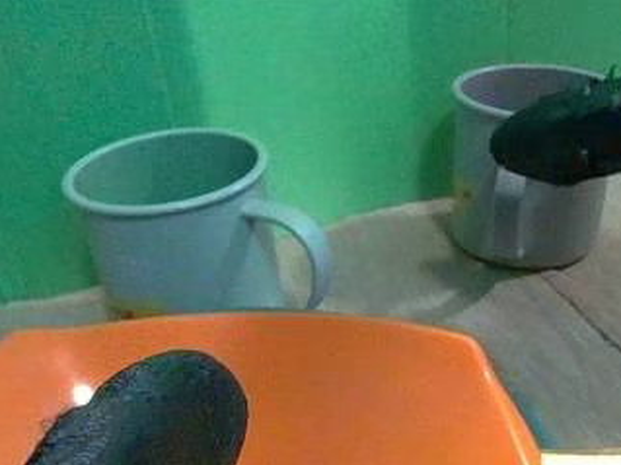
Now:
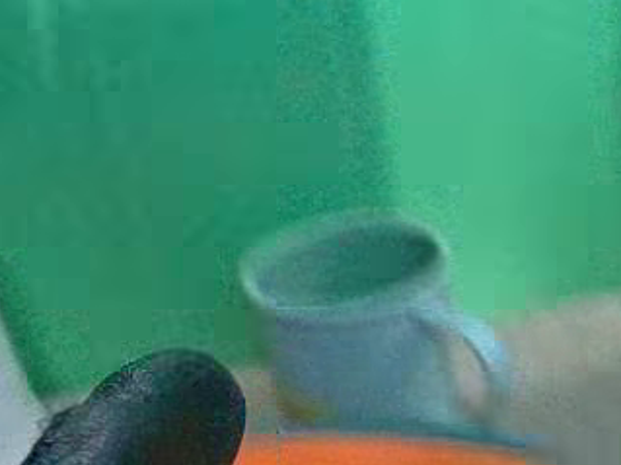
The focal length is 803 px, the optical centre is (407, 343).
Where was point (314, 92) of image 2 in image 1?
[117, 4]
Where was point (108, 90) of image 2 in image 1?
out of view
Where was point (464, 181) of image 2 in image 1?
[273, 92]
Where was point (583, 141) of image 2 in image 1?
[379, 50]
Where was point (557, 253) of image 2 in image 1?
[366, 159]
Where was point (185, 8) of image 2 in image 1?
out of view
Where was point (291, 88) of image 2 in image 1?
[93, 0]
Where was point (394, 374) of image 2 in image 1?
[226, 264]
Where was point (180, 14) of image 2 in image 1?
out of view
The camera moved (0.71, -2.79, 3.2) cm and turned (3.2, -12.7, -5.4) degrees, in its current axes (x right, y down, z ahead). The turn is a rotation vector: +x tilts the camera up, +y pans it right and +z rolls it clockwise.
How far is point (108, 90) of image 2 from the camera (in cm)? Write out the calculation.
Same point in image 1: out of view, so can't triangulate
Estimated depth ≈ 33.0 cm
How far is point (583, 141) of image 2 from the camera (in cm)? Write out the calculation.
Same point in image 1: (379, 50)
Lens distortion: small
Without the rotation = (379, 50) rotated by (-3.2, 12.7, 5.4) degrees = (583, 102)
Shift in y = 102 - 141 = -39 px
Pixels from centre = 102 - 343 = -241 px
Depth = (focal length * move down - pixels from centre * move ahead) / shift = (803 * (-2.79) - (-241) * 3.2) / (-39) = (-2240.37 - (-771.2)) / (-39) = -1469.17 / (-39) = 37.7 cm
